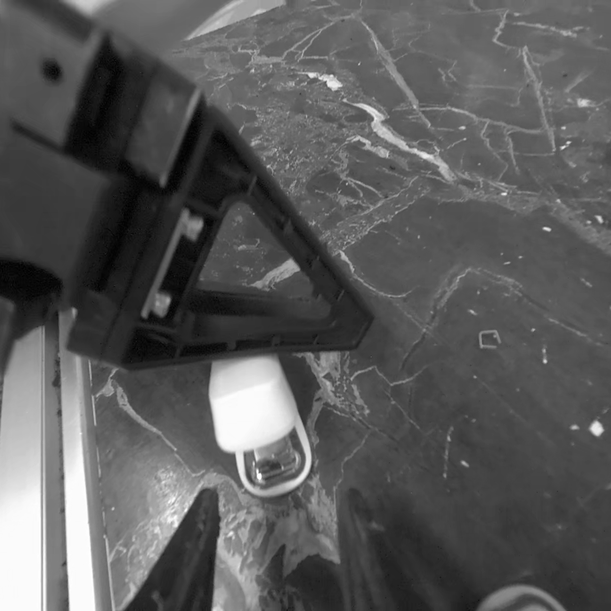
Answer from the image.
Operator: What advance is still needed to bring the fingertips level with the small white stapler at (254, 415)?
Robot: 1 in
